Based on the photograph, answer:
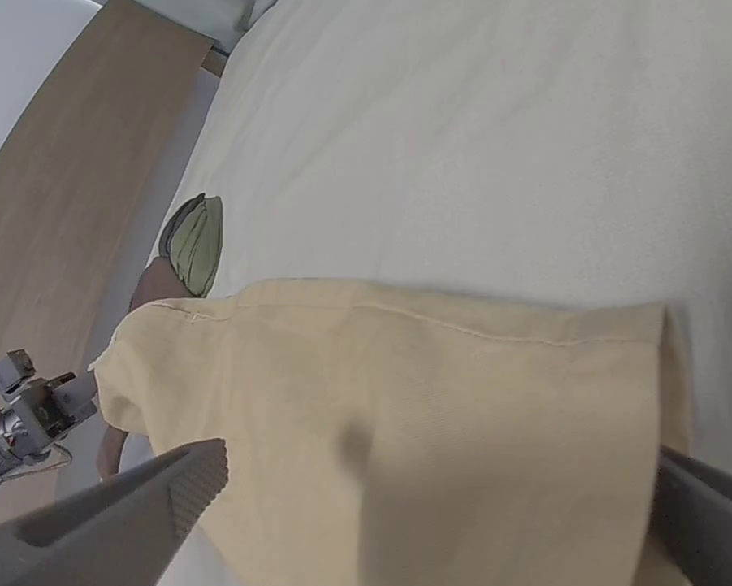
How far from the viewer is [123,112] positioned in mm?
1066

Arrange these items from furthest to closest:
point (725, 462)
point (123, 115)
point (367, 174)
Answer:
point (123, 115), point (367, 174), point (725, 462)

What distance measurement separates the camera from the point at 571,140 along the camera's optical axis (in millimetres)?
151

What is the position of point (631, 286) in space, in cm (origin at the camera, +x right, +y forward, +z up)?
(8.5, 12.0, 0.0)

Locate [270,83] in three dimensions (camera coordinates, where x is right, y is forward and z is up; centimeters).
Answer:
(-16.4, 63.9, 33.9)

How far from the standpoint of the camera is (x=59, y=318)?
0.886 metres

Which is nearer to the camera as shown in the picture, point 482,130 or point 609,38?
point 609,38

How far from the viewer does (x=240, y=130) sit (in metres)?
0.695

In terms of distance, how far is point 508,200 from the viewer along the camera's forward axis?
0.173 meters

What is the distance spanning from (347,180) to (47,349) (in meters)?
0.929

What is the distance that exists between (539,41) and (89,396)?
0.469m

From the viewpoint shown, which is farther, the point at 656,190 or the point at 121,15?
the point at 121,15

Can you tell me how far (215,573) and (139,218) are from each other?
100.5 cm

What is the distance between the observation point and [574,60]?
157 millimetres

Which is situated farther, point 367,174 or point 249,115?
point 249,115

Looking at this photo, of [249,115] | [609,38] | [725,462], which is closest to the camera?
[725,462]

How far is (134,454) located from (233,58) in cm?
118.1

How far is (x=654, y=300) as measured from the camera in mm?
113

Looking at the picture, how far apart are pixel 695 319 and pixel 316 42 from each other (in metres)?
0.564

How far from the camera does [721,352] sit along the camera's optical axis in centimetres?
9.3

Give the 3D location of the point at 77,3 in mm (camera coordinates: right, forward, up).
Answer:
(-1007, 1075, 916)

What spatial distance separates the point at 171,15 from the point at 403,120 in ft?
4.350

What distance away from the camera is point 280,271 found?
0.358 m
